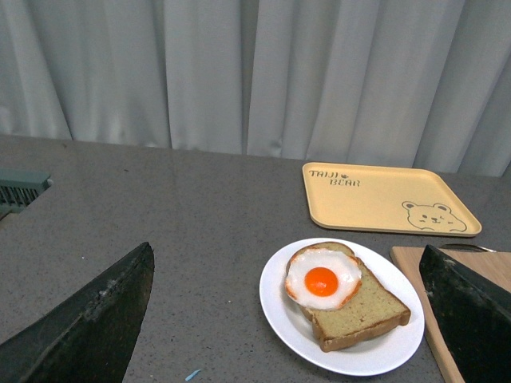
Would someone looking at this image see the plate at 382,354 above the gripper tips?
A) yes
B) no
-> B)
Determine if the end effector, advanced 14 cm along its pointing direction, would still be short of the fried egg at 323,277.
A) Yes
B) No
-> A)
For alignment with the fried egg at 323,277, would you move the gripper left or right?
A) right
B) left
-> A)
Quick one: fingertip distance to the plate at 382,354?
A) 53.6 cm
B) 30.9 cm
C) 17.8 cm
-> B)
